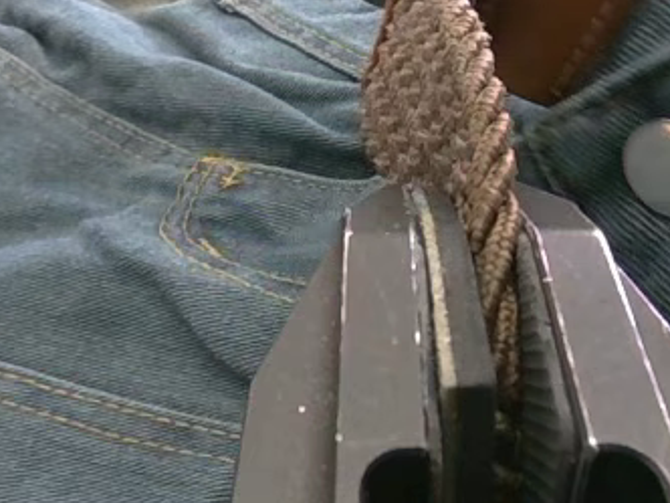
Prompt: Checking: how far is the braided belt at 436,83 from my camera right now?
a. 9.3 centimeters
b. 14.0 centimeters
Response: a. 9.3 centimeters

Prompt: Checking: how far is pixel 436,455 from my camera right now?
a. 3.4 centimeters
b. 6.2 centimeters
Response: b. 6.2 centimeters

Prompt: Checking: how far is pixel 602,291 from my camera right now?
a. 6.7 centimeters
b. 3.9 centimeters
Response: a. 6.7 centimeters

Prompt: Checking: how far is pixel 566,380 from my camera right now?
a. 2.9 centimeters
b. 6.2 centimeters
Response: b. 6.2 centimeters

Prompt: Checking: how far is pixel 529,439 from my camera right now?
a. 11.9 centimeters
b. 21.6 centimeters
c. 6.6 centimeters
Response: c. 6.6 centimeters

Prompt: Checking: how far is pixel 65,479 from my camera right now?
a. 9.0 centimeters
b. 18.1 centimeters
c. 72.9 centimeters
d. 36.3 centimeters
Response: b. 18.1 centimeters

